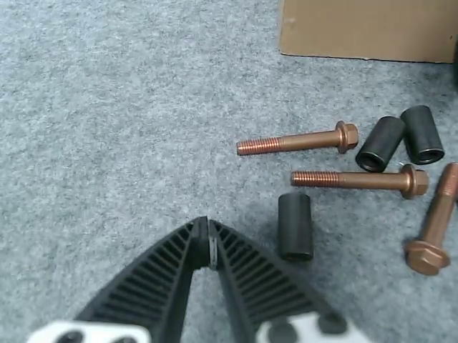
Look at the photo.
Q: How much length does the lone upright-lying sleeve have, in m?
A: ~0.029 m.
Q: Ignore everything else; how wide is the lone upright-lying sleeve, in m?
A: ~0.015 m.
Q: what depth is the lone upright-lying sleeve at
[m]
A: ~0.141 m.
